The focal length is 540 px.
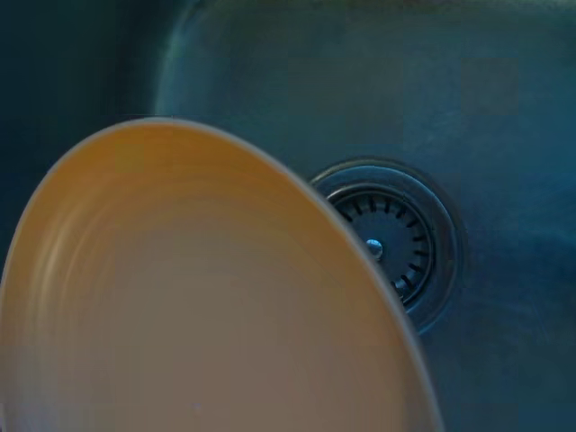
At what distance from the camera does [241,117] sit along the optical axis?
391 millimetres

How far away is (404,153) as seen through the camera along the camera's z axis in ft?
1.140

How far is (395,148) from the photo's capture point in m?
0.350

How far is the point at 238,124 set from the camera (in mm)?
392
